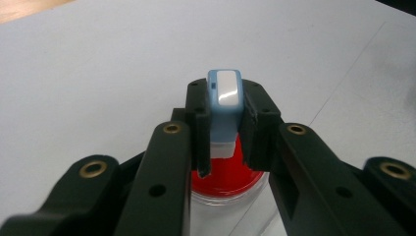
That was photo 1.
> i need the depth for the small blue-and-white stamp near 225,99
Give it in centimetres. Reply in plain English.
Measured from the camera, the small blue-and-white stamp near 225,99 is 10.0 cm away.
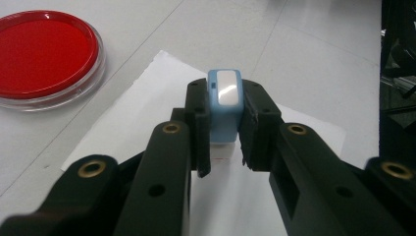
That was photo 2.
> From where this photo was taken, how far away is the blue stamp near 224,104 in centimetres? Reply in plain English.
The distance between the camera and the blue stamp near 224,104 comes out to 9.7 cm.
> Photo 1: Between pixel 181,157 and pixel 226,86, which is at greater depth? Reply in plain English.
Comparing pixel 181,157 with pixel 226,86, the object at greater depth is pixel 226,86.
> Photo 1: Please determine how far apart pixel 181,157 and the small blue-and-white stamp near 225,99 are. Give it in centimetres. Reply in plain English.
The vector from pixel 181,157 to the small blue-and-white stamp near 225,99 has a length of 4.4 cm.
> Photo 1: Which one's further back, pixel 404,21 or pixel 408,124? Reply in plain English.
Between pixel 404,21 and pixel 408,124, the one lying at greater depth is pixel 404,21.
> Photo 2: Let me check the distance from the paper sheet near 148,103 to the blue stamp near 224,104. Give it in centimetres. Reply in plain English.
In the real scene, the paper sheet near 148,103 and the blue stamp near 224,104 are separated by 6.9 cm, point to point.
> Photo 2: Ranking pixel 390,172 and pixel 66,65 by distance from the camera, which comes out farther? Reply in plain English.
As for pixel 390,172 and pixel 66,65, the farther away is pixel 66,65.
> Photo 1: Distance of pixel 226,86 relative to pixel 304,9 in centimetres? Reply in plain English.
The segment joining pixel 304,9 and pixel 226,86 has a length of 28.3 cm.
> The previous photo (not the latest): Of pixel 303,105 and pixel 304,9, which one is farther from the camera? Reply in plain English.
Comparing how far pixel 304,9 and pixel 303,105 are from the camera, the farther is pixel 304,9.
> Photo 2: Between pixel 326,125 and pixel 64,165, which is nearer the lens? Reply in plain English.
Between pixel 64,165 and pixel 326,125, the lens is nearest to pixel 64,165.
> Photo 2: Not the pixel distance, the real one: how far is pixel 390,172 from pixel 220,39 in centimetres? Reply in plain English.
The distance of pixel 390,172 from pixel 220,39 is about 15.9 cm.
